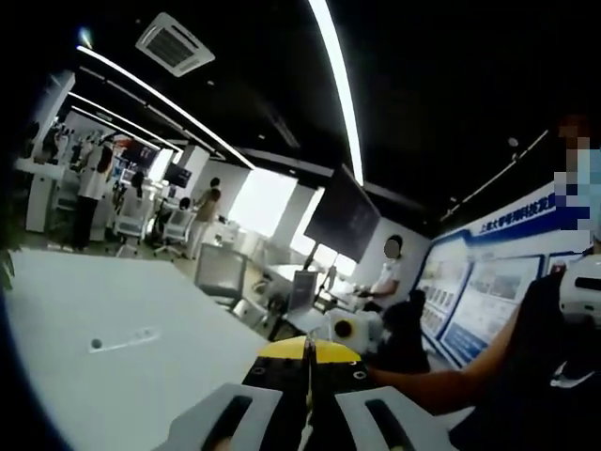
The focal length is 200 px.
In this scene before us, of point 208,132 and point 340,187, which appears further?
point 208,132

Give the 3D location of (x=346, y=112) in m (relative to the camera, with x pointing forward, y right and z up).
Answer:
(1.566, 0.347, 1.252)

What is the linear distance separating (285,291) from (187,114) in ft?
11.952

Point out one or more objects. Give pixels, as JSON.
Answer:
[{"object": "small label", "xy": [122, 339]}, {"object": "white table", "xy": [104, 310]}]

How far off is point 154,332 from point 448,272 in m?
3.142

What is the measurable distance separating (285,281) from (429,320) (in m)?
1.997

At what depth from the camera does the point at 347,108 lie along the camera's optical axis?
1.505m

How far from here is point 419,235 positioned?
3899mm

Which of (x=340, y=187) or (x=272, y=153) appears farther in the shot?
(x=272, y=153)

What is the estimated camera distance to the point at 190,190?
5070mm

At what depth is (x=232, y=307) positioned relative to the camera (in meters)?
1.435

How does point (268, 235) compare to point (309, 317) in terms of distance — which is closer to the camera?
point (309, 317)

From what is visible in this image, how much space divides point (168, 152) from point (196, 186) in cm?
157.5

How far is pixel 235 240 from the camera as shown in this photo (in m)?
4.149

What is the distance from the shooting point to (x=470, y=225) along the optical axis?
6.885 feet

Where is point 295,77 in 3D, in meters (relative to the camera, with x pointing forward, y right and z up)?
(1.732, -0.180, 1.972)

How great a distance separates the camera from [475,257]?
1.687m

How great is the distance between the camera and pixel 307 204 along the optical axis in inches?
186.72
